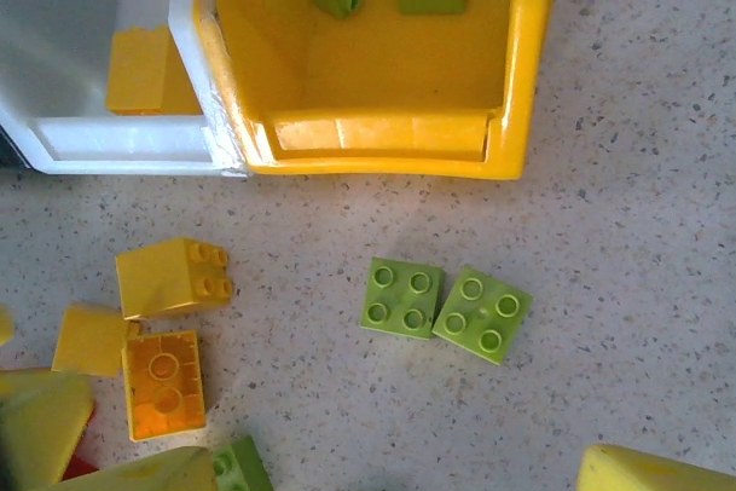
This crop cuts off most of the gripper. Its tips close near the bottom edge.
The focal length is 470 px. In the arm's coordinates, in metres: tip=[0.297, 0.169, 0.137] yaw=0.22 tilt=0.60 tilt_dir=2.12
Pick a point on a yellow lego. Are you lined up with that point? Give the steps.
Yellow lego: pixel (139, 67)
Spot straight below the gripper: (454, 397)
Error right in the picture ≈ -0.143 m
Error up in the picture ≈ 0.158 m
Picture right, in the arm's axes = (cos(yaw), sin(yaw)) = (cos(0.22), sin(0.22)) = (0.976, 0.218)
Picture up, in the arm's axes = (-sin(yaw), cos(yaw)) = (-0.218, 0.976)
Move = error right × picture right + error up × picture up = -0.143 × (0.976, 0.218) + 0.158 × (-0.218, 0.976) = (-0.174, 0.123) m
Goal = tip + move = (0.297, 0.169) + (-0.174, 0.123) = (0.123, 0.292) m
Length of the move = √((-0.174)² + 0.123²) = 0.213 m
Lined up (within 0.02 m)? 0.213 ≥ 0.02, so no
